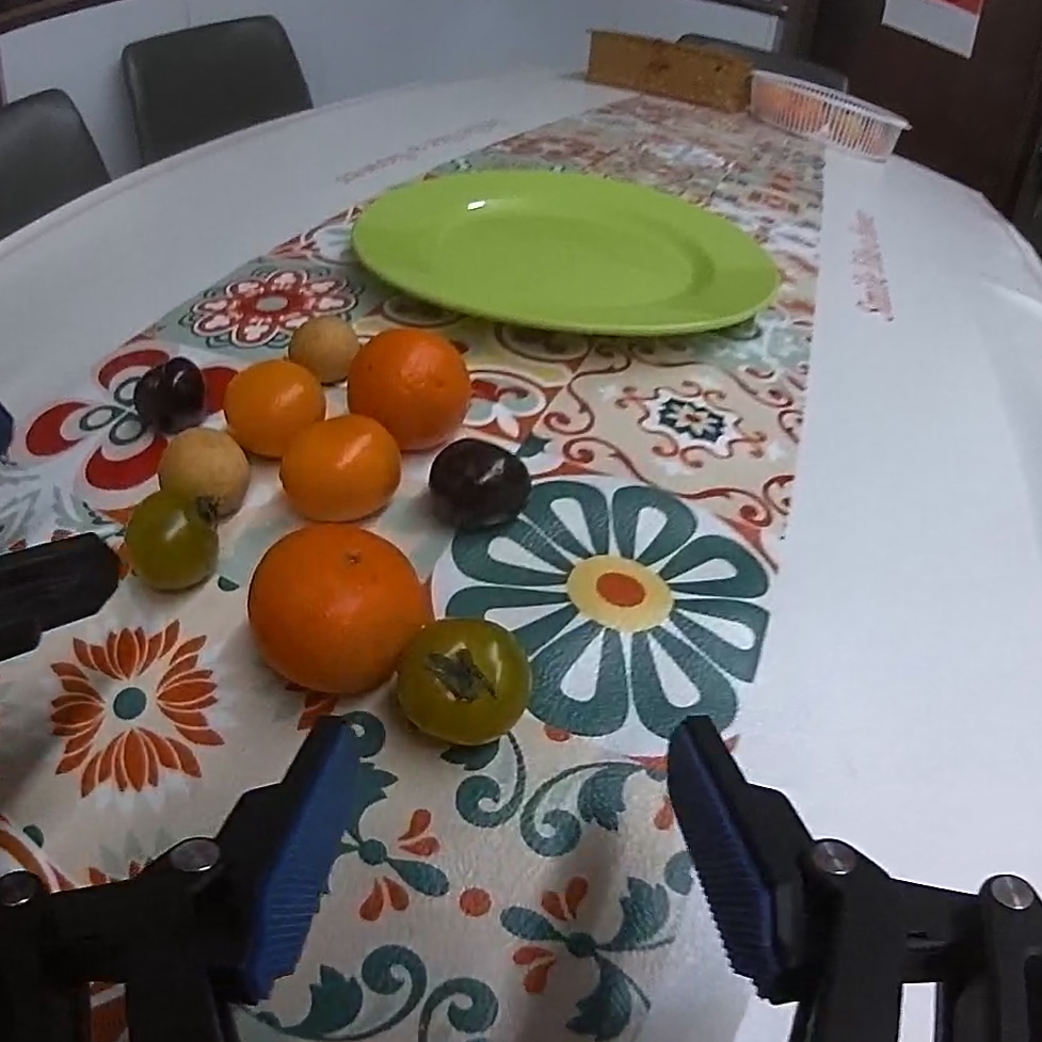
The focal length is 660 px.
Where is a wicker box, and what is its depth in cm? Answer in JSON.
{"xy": [707, 78], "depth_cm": 78.3}
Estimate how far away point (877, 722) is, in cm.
15.6
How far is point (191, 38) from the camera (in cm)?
76.9
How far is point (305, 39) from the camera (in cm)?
103.5
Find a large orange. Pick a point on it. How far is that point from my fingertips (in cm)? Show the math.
Where the fingertips would meet: at (519, 731), depth ≈ 12.9 cm
Large orange: at (411, 385), depth ≈ 18.9 cm
Forward = object depth - fingertip depth = 18.9 - 12.9 = 6.0 cm
Right of the fingertips ≈ -3.2 cm
Down from the fingertips ≈ -8.5 cm
Total distance = √(forward² + right² + down²) = √(6.0² + (-3.2)² + (-8.5)²) = 10.9 cm
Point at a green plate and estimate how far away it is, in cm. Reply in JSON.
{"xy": [554, 251], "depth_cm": 32.2}
